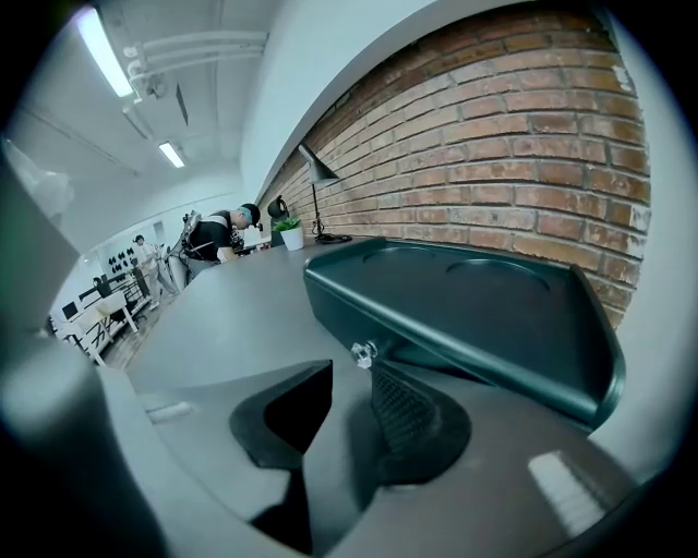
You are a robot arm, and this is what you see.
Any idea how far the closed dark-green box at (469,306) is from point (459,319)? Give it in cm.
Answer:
1.5 cm.
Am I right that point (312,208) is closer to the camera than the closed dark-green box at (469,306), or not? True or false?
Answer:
False.
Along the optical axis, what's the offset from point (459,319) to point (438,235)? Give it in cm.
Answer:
41.0 cm.
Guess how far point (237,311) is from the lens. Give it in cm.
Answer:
27.5 cm.
